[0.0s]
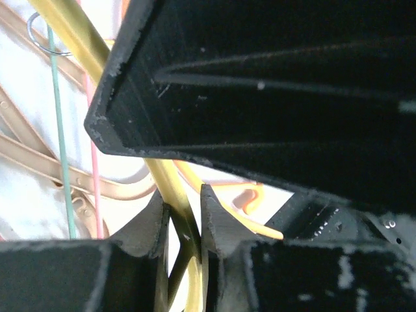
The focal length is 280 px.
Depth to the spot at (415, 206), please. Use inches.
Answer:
Somewhere near 2 in.
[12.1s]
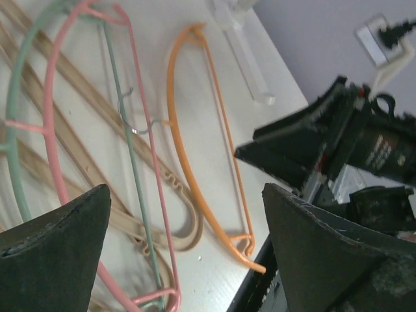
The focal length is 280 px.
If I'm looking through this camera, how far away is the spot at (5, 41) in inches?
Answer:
Around 10 in.
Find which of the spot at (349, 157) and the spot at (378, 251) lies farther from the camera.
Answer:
The spot at (349, 157) is deeper.
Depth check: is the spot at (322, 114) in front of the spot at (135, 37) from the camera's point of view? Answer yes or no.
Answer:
Yes
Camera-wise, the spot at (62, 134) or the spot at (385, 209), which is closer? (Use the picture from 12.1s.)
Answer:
The nearer one is the spot at (62, 134).
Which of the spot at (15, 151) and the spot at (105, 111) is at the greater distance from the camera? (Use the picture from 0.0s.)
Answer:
The spot at (15, 151) is further away.
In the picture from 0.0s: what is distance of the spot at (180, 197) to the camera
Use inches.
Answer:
The depth is 4 in.
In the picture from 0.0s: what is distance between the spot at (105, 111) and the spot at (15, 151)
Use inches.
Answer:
8 in
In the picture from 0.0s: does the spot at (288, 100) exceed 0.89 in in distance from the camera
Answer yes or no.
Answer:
Yes
